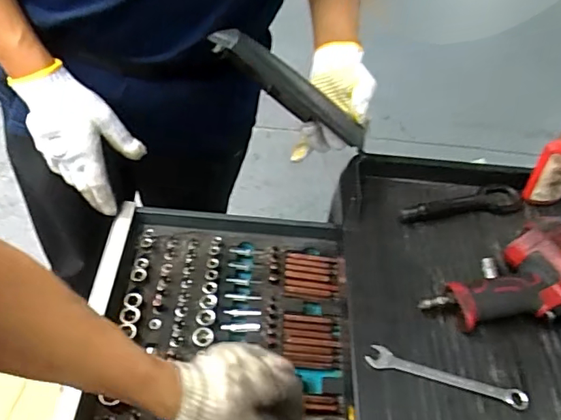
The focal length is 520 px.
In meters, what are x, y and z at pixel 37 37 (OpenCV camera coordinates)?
(-0.290, -0.206, 0.609)

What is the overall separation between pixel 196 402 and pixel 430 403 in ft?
0.78

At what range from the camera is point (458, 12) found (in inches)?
60.34

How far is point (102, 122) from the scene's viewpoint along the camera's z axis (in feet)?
2.14

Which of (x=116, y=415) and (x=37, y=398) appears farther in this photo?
(x=37, y=398)

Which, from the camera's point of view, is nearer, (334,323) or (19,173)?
(334,323)

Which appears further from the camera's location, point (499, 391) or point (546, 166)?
point (546, 166)

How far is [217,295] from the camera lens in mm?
678

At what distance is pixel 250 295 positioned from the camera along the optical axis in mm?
704

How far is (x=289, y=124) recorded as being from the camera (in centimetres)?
211.7

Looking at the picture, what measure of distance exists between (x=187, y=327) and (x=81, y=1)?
40.7 centimetres

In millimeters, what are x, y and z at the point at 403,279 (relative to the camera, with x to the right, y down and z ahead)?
(148, 83, 621)

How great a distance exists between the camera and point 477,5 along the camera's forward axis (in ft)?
4.91

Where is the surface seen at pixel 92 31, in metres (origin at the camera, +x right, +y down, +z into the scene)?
(-0.222, -0.210, 0.601)

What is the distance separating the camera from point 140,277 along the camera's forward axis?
2.269 ft

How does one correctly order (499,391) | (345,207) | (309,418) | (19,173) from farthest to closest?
1. (19,173)
2. (345,207)
3. (309,418)
4. (499,391)

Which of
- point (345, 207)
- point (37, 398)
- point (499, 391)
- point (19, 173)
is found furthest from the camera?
point (37, 398)

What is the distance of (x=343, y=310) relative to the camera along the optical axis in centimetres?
69.2

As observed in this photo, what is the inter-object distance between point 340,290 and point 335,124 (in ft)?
0.80

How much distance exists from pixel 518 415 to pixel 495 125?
6.326 ft

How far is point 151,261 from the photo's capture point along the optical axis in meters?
0.72

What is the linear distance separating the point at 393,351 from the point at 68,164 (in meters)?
0.47

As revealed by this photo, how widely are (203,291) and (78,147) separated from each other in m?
0.24
